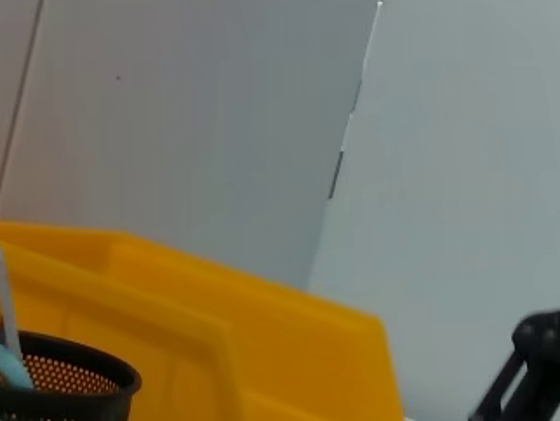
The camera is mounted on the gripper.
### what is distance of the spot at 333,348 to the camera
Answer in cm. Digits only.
54.7

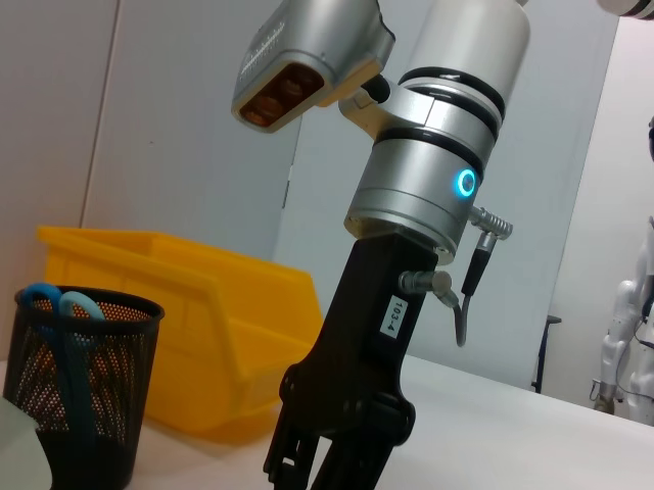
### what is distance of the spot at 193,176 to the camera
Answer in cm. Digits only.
71.9

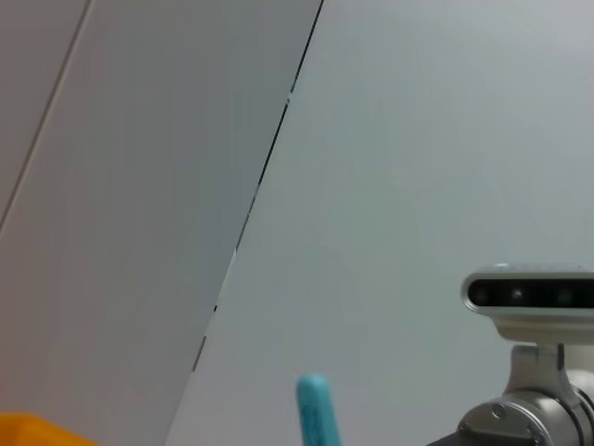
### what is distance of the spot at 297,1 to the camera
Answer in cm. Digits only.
88.9

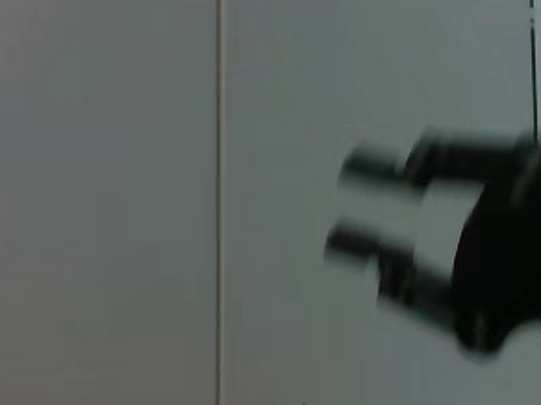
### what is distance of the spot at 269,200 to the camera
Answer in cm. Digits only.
66.3

